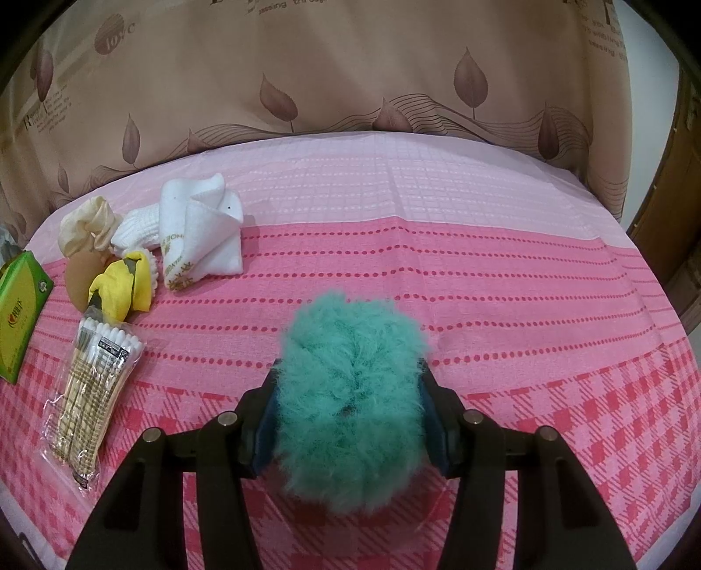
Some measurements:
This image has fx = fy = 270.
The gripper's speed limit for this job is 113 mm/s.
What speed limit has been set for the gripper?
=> The gripper's speed limit is 113 mm/s.
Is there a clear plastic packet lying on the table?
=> Yes, there is.
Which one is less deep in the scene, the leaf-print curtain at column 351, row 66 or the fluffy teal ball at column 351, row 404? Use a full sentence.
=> Of the leaf-print curtain at column 351, row 66 and the fluffy teal ball at column 351, row 404, nearest the camera position is the fluffy teal ball.
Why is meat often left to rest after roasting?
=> So it keeps its juices when cut.
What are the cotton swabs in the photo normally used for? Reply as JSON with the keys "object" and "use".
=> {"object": "cotton swabs", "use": "cleaning small areas or applying creams and makeup"}
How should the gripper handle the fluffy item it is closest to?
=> Squeeze it gently and lift slowly, since it is soft and could slip or get crushed.
